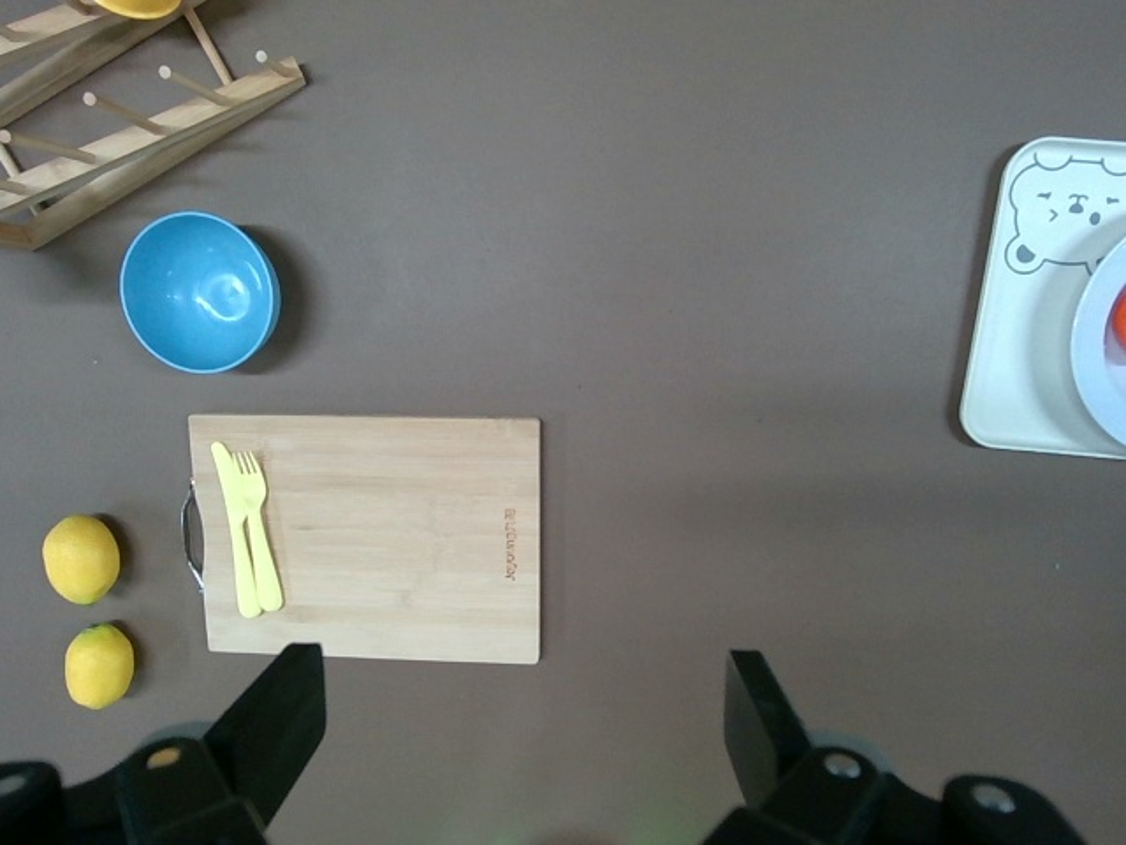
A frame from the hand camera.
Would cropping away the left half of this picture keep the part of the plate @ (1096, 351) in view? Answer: yes
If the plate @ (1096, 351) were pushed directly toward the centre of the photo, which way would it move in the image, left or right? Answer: left
